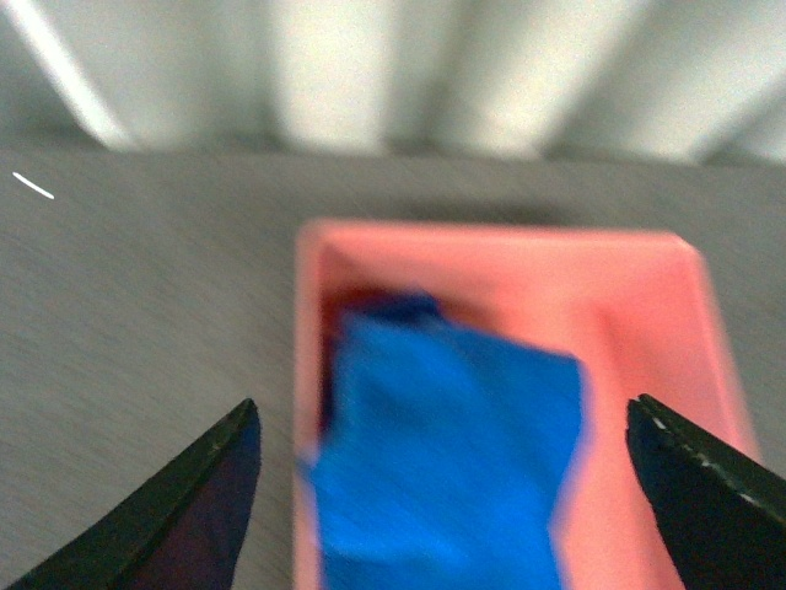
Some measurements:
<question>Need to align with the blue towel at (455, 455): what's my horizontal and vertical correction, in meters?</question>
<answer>right: 0.023, then down: 0.121</answer>
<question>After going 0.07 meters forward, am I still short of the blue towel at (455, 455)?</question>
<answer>Yes.</answer>
